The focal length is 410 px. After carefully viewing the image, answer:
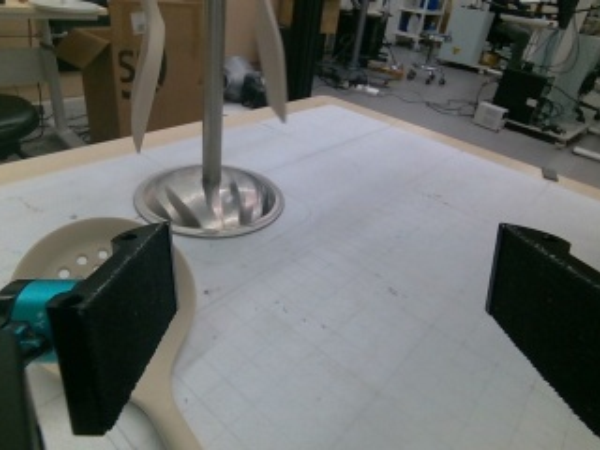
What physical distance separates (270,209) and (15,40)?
2.039 metres

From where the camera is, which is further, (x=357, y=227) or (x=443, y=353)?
(x=357, y=227)

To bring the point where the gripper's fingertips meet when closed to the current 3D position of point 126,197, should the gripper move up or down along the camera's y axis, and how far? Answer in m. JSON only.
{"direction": "up", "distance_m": 0.034}

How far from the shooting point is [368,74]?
3.654 meters

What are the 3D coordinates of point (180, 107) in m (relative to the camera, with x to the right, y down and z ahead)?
(-0.544, -0.535, 1.847)

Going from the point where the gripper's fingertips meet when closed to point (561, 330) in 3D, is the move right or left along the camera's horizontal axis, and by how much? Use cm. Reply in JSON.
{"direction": "right", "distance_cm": 3.7}

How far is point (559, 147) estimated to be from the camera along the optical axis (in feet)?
9.318

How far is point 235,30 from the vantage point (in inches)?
120.75

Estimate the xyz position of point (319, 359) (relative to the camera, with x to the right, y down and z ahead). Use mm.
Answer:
(13, 87, 263)

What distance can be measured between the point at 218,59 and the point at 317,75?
3442 mm

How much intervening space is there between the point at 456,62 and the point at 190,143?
491.2 centimetres

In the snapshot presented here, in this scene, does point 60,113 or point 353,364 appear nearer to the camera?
point 353,364

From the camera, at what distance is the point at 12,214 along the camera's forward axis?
34.8 cm

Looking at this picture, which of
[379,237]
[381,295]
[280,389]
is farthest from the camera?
[379,237]

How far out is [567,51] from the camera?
288.1cm

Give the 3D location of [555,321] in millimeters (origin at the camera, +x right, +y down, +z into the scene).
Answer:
(44, 17, 71)

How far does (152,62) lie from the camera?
0.309 meters

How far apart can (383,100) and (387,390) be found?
3.317 metres

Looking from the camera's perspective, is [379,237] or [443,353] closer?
[443,353]

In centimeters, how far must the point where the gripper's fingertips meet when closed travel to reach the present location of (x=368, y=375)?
17.1

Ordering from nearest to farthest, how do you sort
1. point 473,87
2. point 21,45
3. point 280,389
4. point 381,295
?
point 280,389 → point 381,295 → point 21,45 → point 473,87

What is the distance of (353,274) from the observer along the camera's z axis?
1.118 ft

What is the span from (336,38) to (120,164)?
140.18 inches

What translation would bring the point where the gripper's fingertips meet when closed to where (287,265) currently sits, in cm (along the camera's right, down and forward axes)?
(-1.8, 2.6, 22.7)

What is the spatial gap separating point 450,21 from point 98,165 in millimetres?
5041

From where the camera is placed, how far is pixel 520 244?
7.9cm

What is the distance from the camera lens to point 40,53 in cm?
170.5
